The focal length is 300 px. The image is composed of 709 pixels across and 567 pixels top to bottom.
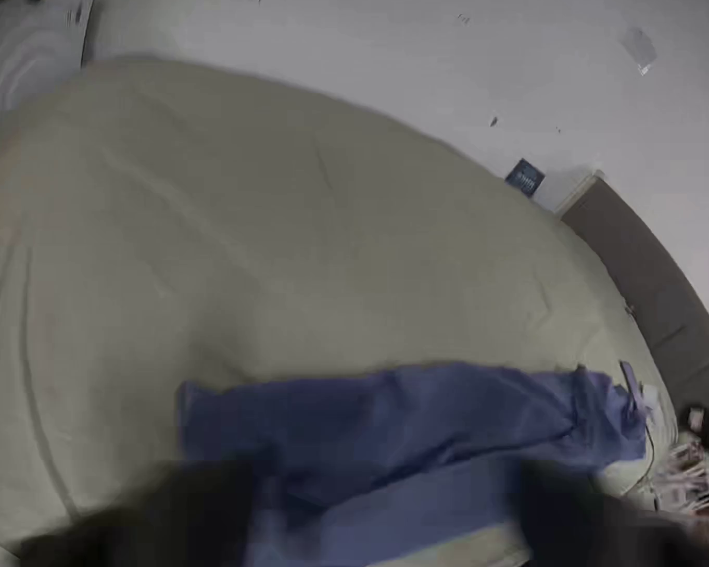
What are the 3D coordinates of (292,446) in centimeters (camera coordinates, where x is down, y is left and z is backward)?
(10.5, 4.3, -17.1)

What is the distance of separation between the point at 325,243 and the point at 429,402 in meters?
0.20

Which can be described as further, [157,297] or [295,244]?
[295,244]

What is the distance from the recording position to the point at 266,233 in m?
0.31

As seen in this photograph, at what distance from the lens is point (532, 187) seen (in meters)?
1.19

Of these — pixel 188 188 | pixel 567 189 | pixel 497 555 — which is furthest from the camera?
pixel 567 189

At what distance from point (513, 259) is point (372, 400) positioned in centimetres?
47.6

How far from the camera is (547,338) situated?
1.385 feet

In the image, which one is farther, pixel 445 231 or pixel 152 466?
pixel 445 231

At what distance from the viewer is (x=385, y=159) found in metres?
0.59

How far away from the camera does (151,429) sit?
0.15 metres

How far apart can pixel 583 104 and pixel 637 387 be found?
3.703 ft

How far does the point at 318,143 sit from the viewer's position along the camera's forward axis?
1.684ft

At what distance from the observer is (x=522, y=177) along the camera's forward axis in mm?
1157

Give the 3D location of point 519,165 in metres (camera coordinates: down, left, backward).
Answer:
(-0.549, -0.705, -1.118)

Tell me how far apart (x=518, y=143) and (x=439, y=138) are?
0.36 m

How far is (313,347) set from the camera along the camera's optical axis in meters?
0.24

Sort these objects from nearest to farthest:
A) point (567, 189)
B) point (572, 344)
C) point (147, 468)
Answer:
point (147, 468), point (572, 344), point (567, 189)

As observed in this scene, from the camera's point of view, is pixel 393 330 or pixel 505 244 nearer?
pixel 393 330

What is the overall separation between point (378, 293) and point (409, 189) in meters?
0.30

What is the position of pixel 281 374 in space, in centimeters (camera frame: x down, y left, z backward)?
(6.8, 5.7, -21.5)

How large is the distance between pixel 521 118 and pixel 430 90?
0.40 metres

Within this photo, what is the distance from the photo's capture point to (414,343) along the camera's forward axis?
0.29 m
